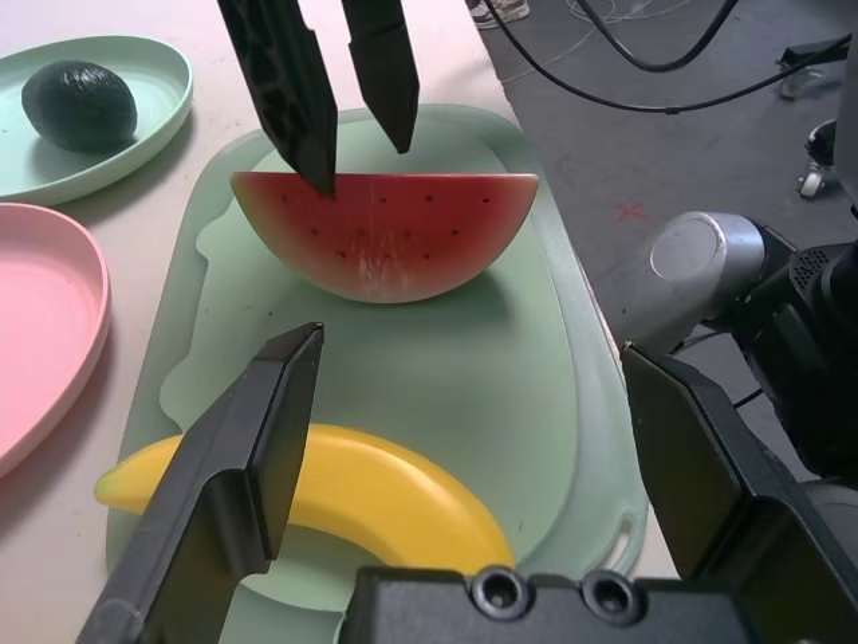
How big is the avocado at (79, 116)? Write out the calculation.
True size ≈ 5.3 cm
Edge pixels: (79, 62), (79, 150)
Size in the image = 150 - 62 = 88 px
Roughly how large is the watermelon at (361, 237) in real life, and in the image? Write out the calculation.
True size ≈ 10.7 cm
Edge pixels: (260, 236), (510, 239)
Size in the image = sqrt((510 - 260)^2 + (239 - 236)^2) = 250 px
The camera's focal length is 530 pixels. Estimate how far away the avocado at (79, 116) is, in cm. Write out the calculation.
Distance = focal length * true size / size in the image = 530 * 5.3 / 88 = 31.9 cm
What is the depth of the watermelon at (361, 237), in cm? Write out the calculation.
Distance = focal length * true size / size in the image = 530 * 10.7 / 250 = 22.7 cm
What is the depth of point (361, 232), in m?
0.22
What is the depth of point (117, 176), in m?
0.32
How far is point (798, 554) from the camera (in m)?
0.07
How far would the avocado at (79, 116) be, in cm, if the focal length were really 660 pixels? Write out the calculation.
Distance = focal length * true size / size in the image = 660 * 5.3 / 88 = 39.8 cm
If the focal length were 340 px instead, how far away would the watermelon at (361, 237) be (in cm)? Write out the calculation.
Distance = focal length * true size / size in the image = 340 * 10.7 / 250 = 14.6 cm
